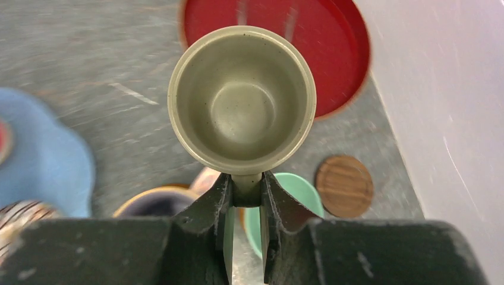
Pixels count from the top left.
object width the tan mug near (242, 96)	67 mm
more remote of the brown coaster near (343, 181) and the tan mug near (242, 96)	The brown coaster
